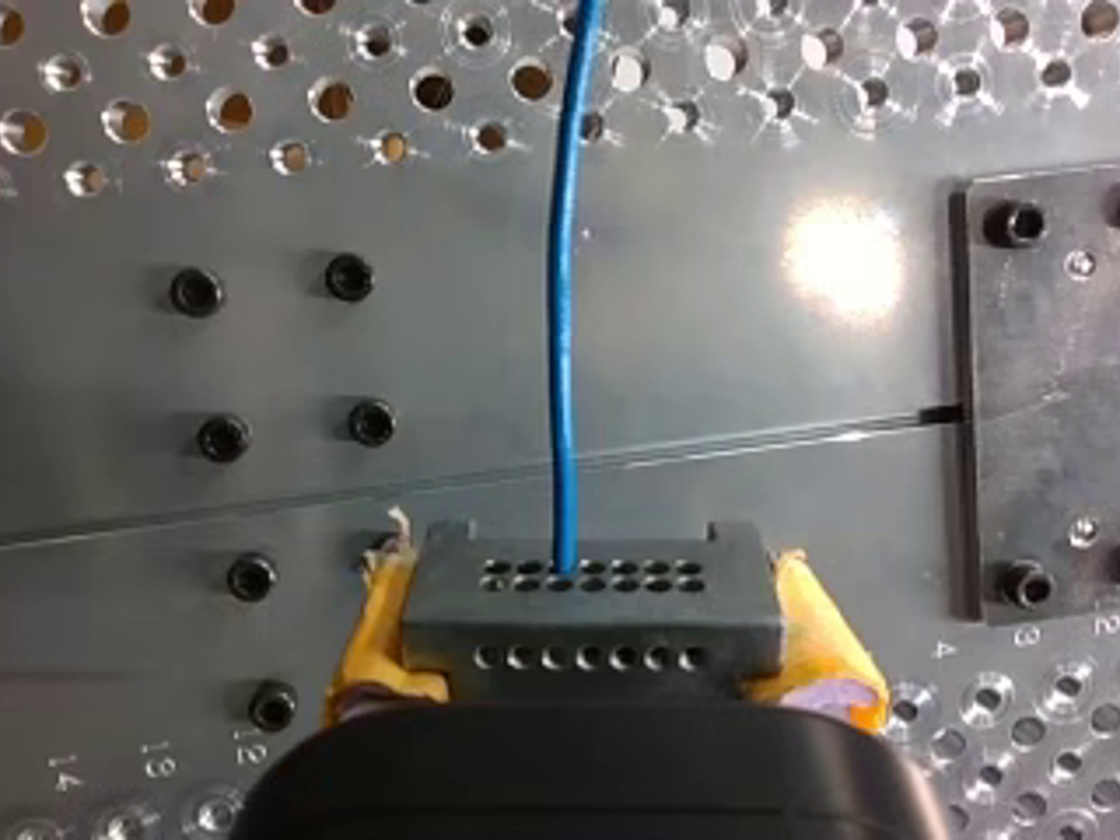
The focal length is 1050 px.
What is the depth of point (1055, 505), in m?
0.239
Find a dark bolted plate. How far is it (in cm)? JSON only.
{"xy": [1069, 383], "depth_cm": 23.3}
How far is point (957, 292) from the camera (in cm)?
23.0
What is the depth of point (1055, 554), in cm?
24.1
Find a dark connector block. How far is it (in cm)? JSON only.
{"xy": [582, 607], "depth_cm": 11.4}
